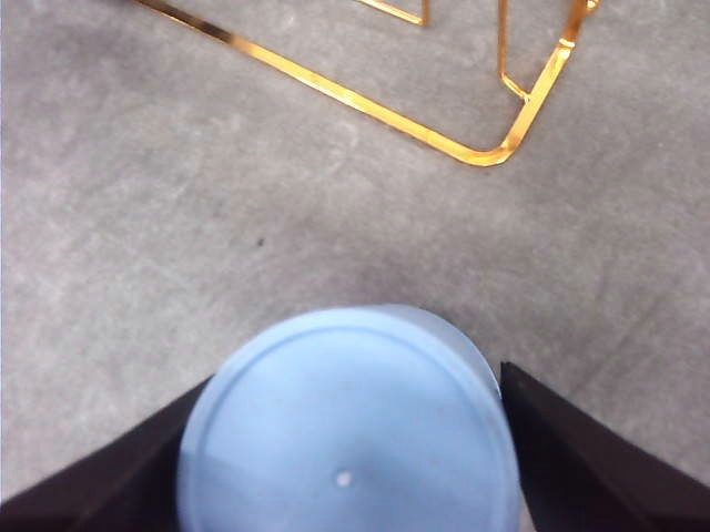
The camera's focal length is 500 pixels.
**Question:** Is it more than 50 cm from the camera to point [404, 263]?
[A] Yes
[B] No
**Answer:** [B]

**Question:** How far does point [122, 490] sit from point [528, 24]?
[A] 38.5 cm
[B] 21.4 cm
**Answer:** [B]

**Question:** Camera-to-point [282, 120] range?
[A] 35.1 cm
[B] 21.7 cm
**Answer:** [B]

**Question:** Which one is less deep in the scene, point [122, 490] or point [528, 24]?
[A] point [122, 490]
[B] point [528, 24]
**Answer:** [A]

